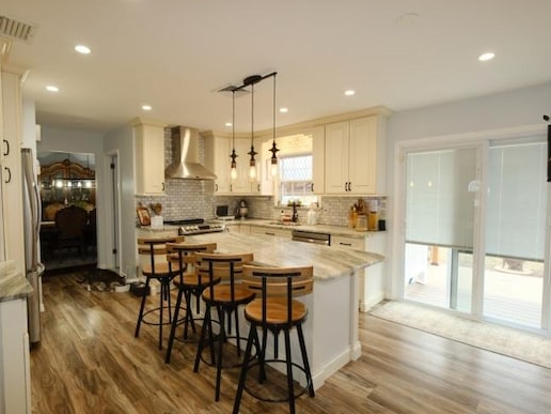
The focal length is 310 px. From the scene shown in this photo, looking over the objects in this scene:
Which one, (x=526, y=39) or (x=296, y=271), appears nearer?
(x=296, y=271)

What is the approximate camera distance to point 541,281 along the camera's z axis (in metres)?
3.26

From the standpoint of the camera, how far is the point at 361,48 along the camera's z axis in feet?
7.87

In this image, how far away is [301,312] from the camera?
6.63 ft

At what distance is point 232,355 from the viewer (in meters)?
2.75

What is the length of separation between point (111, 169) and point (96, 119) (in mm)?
1391

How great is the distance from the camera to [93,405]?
2089 mm

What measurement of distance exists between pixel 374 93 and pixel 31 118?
3.86 metres

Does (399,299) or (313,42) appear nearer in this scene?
(313,42)

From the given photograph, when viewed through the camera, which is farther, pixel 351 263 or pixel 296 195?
pixel 296 195

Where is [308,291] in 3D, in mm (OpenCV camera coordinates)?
(208, 545, 1982)

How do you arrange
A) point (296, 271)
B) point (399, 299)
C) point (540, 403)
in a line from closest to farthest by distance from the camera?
1. point (296, 271)
2. point (540, 403)
3. point (399, 299)

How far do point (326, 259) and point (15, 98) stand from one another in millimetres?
3081

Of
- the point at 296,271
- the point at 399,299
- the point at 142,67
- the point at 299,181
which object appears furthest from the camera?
the point at 299,181

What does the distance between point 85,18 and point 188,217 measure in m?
3.93

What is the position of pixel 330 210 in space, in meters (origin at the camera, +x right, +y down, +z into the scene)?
(0.87, 0.06, 4.95)

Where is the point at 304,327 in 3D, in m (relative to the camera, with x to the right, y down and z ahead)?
(0.22, 0.92, 2.34)

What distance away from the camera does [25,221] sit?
282 centimetres

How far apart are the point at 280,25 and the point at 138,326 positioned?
9.75 feet

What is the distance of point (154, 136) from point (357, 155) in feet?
10.1

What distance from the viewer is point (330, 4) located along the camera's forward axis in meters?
1.85

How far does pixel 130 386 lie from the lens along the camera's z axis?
2.30 metres

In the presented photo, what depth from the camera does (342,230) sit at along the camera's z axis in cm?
419
